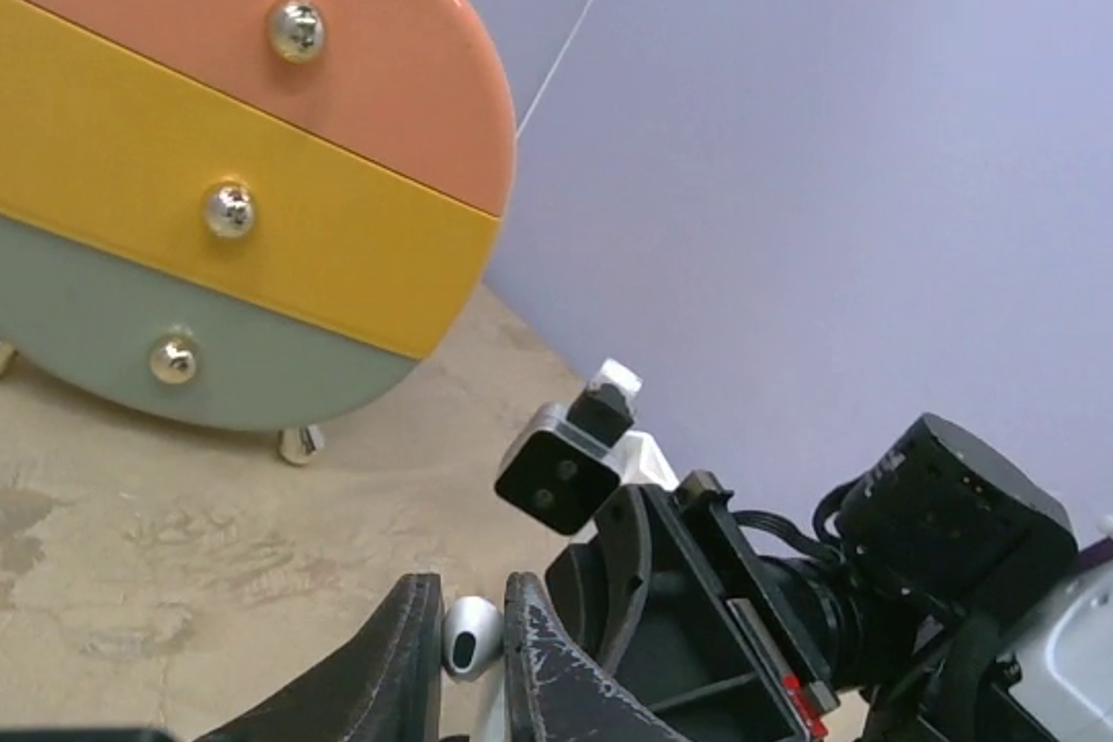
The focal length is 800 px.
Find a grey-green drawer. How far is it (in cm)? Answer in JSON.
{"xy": [56, 326], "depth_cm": 34.3}
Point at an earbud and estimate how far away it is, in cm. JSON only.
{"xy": [468, 636], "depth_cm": 13.5}
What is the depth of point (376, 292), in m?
0.363
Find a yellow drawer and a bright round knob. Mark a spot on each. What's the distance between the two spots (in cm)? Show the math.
Yellow drawer: at (76, 152), depth ≈ 29.9 cm
Bright round knob: at (294, 27), depth ≈ 28.5 cm
Offset across the image ≈ 9.5 cm
Depth offset = 29.9 - 28.5 = 1.4 cm
Total distance = √(offset across the image² + depth offset²) = √(9.5² + 1.4²) = 9.6 cm
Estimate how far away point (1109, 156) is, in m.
0.512
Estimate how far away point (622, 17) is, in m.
0.714
